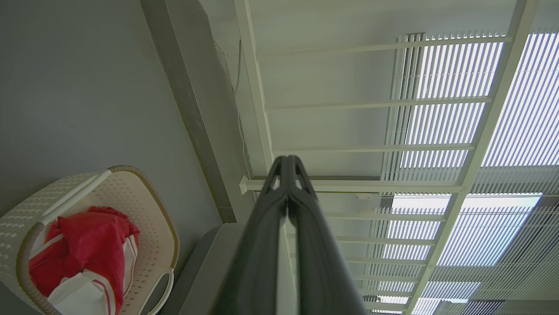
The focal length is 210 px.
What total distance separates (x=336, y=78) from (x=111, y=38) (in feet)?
2.45

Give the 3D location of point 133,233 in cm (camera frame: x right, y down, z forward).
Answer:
(-31.7, 18.2, 45.7)

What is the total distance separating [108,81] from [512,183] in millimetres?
1615

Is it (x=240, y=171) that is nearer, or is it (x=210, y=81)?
(x=210, y=81)

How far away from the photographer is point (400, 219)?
3.464 feet

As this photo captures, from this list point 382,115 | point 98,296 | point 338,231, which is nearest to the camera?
point 98,296

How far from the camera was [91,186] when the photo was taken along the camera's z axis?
11.59 inches

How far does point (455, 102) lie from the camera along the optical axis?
2.515 ft

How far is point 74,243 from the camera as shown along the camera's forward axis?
35.5 centimetres

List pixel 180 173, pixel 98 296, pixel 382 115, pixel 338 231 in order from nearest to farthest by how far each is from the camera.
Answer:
pixel 98 296 → pixel 180 173 → pixel 382 115 → pixel 338 231

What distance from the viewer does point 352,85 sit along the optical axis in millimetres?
878

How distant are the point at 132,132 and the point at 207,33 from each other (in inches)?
18.66

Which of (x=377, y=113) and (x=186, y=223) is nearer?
(x=186, y=223)

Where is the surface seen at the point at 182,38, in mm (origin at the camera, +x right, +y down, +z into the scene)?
(-293, -342, 639)

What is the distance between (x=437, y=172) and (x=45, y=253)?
127.0 cm

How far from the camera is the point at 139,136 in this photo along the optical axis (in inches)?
22.26

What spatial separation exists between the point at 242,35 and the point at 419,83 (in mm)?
668

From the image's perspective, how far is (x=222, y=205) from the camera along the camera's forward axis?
958mm

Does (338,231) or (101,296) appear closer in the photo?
(101,296)

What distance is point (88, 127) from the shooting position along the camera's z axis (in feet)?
1.43

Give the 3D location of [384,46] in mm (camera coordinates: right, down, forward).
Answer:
(388, -383, 769)

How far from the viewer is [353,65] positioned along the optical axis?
84.0 cm

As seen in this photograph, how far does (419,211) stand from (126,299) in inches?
46.52
